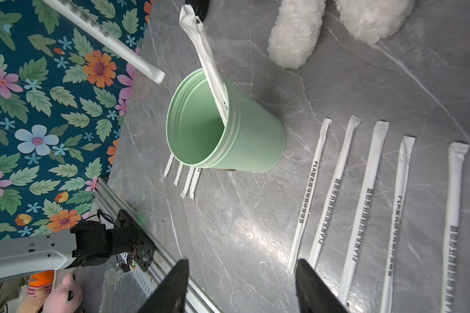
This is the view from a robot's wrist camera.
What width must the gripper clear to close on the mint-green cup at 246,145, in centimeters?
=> 8.7 centimeters
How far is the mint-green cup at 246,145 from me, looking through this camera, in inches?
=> 8.9 inches
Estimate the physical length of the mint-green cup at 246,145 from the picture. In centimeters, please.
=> 18.1 centimeters
